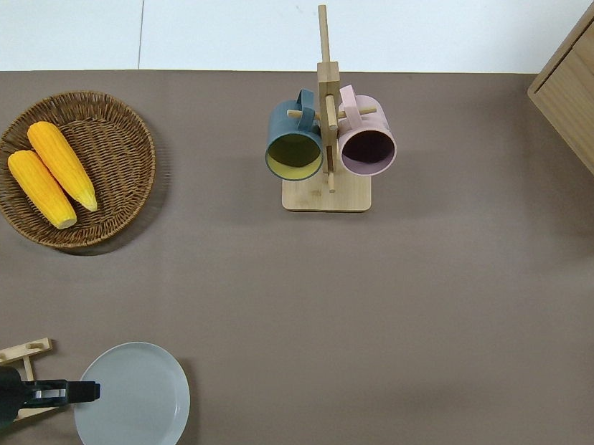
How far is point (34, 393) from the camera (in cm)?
60.8
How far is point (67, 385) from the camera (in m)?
0.62
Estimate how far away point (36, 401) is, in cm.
60.8
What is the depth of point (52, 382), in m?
0.65
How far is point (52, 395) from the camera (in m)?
0.62
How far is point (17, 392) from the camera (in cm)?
59.2
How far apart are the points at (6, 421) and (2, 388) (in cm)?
4.3
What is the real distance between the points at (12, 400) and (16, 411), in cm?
1.6
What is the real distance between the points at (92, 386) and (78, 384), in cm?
5.1
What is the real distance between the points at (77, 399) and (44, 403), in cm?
3.8
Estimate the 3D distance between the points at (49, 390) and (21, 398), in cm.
2.9
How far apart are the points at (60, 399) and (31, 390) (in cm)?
3.4
